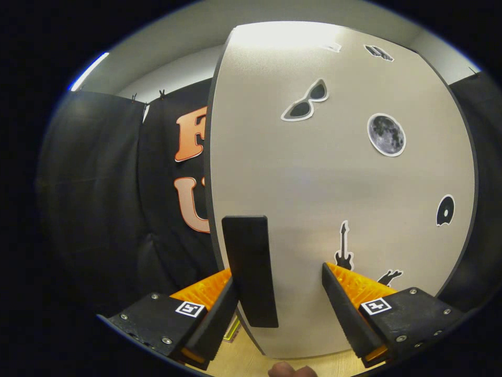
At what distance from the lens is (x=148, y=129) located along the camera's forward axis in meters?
0.869

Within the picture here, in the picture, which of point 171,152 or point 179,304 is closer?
point 179,304

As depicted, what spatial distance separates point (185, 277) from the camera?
828 mm

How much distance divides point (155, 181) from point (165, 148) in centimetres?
20.8

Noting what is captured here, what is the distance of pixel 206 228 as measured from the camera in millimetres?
761

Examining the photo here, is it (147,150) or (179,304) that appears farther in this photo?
(147,150)

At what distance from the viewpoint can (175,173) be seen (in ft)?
2.652

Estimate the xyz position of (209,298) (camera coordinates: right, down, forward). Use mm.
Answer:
(-32, 82, 89)

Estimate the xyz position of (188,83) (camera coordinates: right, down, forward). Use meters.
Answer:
(-0.421, -0.731, 0.817)

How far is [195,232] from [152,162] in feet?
1.643

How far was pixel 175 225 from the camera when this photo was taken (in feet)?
2.693

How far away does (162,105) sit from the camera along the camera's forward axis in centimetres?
86.0

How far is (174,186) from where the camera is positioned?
31.92 inches

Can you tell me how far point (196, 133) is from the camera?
76.6 centimetres

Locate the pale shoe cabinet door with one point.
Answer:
(308, 173)

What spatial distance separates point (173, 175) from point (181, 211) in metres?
0.212

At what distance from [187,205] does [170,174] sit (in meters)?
0.202
